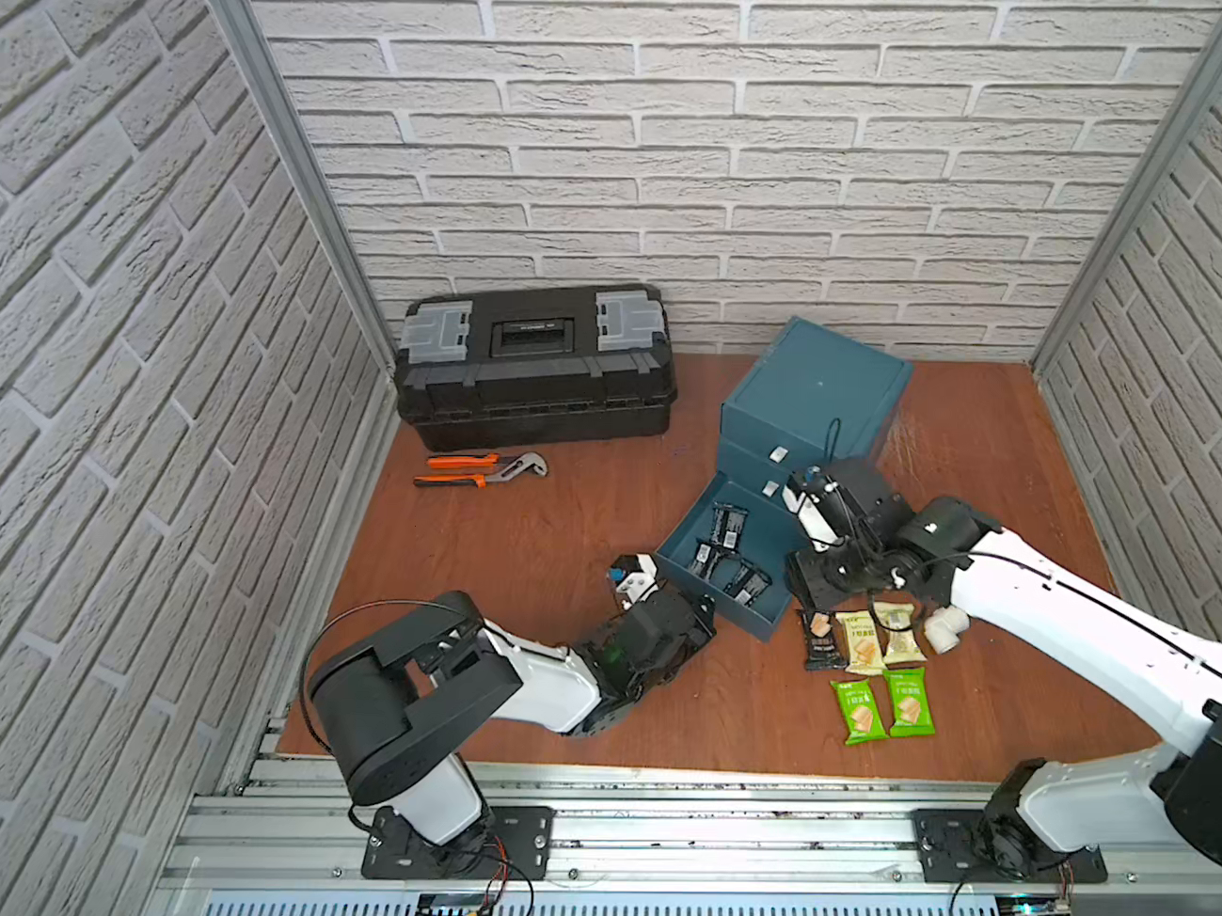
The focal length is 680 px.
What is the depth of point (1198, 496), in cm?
88.9
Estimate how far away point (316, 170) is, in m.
0.971
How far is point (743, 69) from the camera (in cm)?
87.6
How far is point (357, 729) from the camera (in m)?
0.454
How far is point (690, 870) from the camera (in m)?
0.754
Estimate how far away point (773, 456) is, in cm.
86.5
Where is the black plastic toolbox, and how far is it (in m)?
(519, 367), 0.987 m
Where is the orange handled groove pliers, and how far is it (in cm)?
(492, 466), 107.5 cm
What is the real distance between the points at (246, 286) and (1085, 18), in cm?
109.3
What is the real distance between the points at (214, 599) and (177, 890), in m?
0.304
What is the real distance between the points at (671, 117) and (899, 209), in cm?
37.7
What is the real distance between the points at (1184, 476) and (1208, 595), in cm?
15.5
